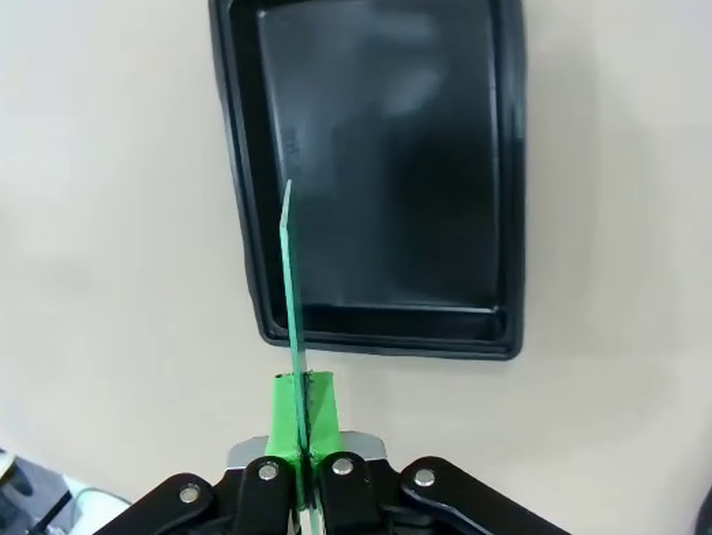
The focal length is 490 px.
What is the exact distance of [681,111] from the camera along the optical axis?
0.643 ft

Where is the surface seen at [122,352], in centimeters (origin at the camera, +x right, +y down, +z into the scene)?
(-17.7, 6.4, 34.2)

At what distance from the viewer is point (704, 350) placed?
234 mm

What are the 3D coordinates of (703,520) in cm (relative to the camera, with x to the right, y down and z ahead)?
(25.7, 18.2, 26.4)

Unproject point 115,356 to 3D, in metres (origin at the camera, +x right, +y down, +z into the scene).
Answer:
(-0.185, 0.069, 0.347)

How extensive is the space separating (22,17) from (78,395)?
315 mm

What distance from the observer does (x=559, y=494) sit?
295mm

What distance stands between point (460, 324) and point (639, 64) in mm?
159

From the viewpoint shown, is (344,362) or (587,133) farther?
(344,362)

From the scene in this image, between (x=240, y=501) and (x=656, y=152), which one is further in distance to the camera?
(x=656, y=152)

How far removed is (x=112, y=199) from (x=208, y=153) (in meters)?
0.08

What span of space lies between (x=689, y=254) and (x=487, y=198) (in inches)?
4.54

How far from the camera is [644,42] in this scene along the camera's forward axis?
7.46 inches

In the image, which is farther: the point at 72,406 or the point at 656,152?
the point at 72,406

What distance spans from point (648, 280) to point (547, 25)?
13.9cm

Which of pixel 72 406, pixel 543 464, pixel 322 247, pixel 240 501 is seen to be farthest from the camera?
pixel 72 406

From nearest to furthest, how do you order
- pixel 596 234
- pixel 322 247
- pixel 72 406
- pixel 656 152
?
pixel 656 152
pixel 596 234
pixel 322 247
pixel 72 406

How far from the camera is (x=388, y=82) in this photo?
226mm

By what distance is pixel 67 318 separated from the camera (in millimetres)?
346

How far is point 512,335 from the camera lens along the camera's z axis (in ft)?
0.76

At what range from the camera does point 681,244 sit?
0.718 feet

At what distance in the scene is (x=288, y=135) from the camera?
0.811 feet

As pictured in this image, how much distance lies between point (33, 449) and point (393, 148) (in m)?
0.51
